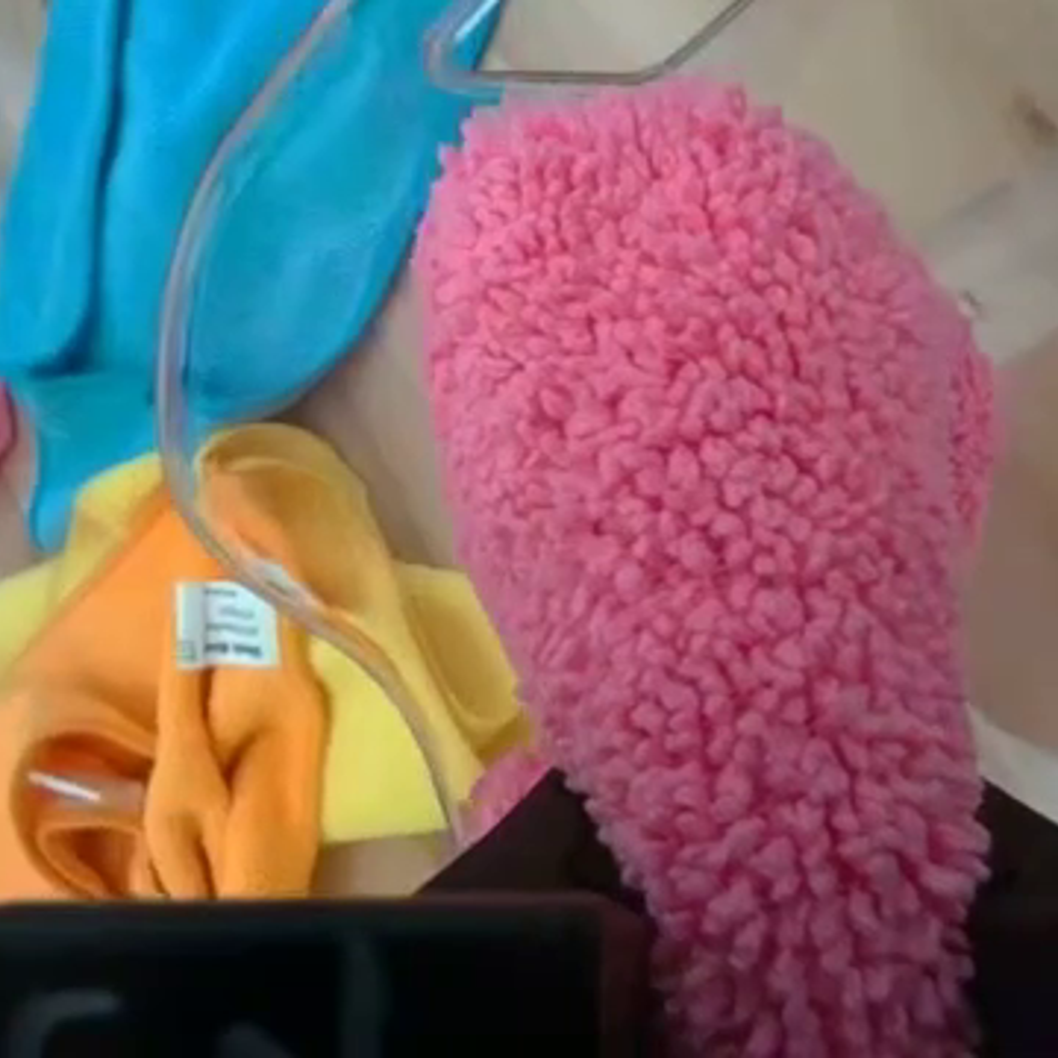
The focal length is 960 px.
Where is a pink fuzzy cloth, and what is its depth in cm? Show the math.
Pixel: (709, 474)
Edges: (490, 606), (969, 552)
Apparent span = sqrt((969 - 490)**2 + (606 - 552)**2) = 482 px
Real span ~ 3.8 cm
Depth = focal length * real span / apparent span = 960 * 3.8 / 482 = 7.6 cm
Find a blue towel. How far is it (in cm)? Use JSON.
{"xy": [210, 207], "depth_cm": 26.0}
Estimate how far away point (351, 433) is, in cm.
25.9
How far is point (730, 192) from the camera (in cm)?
7.7
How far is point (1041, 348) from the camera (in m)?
0.164
